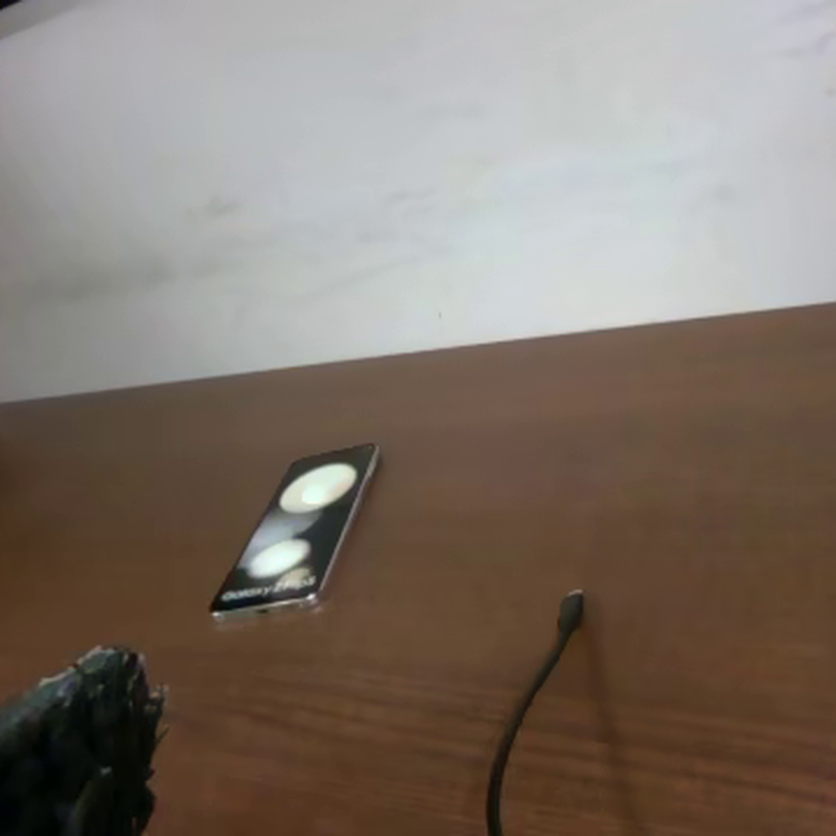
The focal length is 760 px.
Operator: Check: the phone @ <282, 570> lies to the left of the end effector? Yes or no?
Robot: yes
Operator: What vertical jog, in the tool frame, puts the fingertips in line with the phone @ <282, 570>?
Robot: Shift 20.6 centimeters down.
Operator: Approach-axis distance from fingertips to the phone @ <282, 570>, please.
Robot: 30.6 centimeters in the pointing direction.
